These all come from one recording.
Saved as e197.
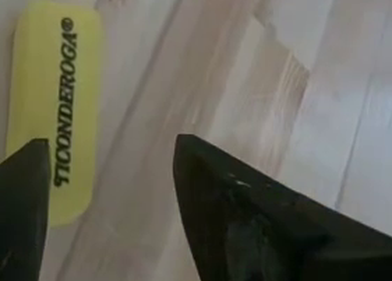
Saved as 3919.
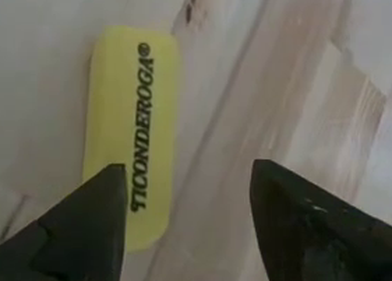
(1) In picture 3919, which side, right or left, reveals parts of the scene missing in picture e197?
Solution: left
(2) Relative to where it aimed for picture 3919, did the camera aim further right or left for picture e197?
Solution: right
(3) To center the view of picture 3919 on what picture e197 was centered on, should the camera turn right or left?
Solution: right
